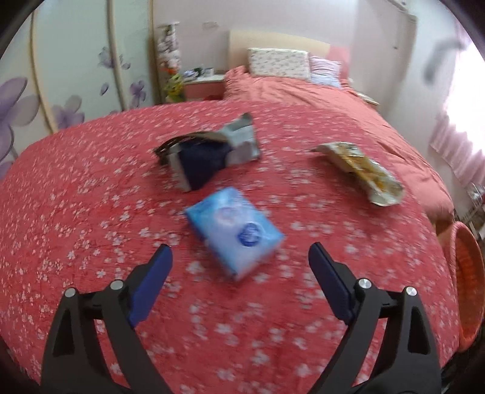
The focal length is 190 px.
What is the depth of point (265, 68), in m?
1.528
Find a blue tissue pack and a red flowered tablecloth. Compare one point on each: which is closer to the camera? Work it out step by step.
Blue tissue pack: at (235, 232), depth ~ 14.0 cm
Red flowered tablecloth: at (91, 197), depth ~ 18.3 cm
Depths: 14.0 < 18.3
Answer: blue tissue pack
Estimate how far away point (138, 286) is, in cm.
6.8
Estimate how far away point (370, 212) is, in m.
0.189
